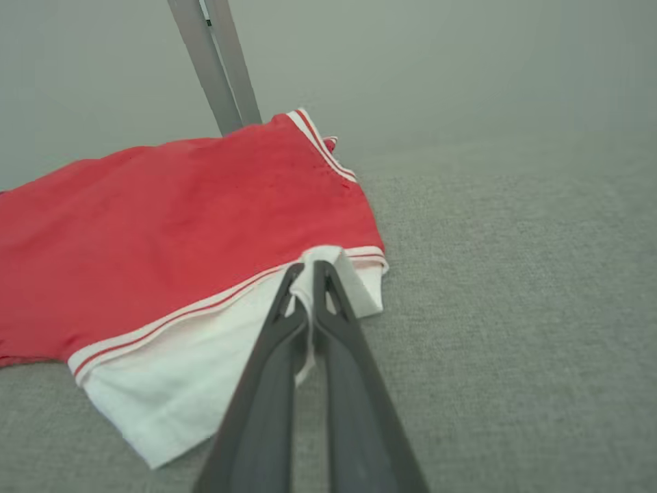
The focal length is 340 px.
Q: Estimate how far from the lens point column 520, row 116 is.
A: 52.3 cm
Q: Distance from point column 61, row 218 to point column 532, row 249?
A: 30.7 cm
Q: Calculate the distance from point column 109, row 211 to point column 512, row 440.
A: 26.1 cm
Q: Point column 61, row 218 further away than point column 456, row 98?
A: no
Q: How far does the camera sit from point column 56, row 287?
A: 19.2 cm
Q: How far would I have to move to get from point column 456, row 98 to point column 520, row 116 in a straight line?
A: 10.4 cm
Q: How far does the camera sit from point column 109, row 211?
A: 22.6 cm
